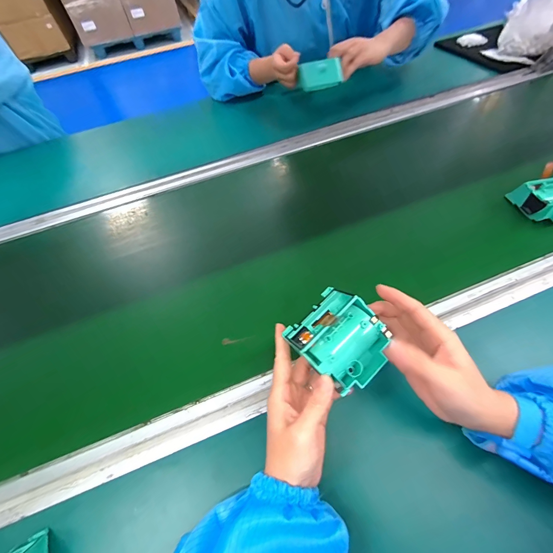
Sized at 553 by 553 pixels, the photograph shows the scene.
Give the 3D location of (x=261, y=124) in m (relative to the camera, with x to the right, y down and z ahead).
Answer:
(-0.042, -0.422, 0.820)

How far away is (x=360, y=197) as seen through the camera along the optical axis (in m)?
0.781

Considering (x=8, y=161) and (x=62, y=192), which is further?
(x=62, y=192)

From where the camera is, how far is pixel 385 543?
28.4 centimetres

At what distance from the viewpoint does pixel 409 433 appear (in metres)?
0.338

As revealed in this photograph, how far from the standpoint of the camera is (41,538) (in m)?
0.268

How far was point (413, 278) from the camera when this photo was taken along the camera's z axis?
0.775 meters

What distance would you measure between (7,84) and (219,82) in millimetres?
505

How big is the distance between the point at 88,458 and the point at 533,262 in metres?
0.601

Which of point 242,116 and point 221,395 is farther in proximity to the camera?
point 242,116

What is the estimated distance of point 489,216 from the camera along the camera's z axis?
590 millimetres

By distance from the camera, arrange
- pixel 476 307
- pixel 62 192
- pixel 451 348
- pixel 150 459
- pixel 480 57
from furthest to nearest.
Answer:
pixel 62 192, pixel 480 57, pixel 476 307, pixel 150 459, pixel 451 348

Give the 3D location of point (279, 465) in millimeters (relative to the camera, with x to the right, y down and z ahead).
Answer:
(3, 155, 243)

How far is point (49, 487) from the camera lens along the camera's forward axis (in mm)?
299

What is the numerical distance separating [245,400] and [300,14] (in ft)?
2.735

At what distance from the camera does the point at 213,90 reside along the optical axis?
759 mm

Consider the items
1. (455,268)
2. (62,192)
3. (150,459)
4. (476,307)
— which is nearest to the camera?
(150,459)

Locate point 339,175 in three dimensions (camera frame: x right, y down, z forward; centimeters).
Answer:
(16.7, -26.8, 78.8)

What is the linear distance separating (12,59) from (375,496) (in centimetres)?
117.0

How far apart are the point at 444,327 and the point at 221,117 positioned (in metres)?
0.795

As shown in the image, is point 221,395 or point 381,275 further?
point 381,275

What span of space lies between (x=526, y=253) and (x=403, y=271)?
265mm

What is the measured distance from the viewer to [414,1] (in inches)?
23.83
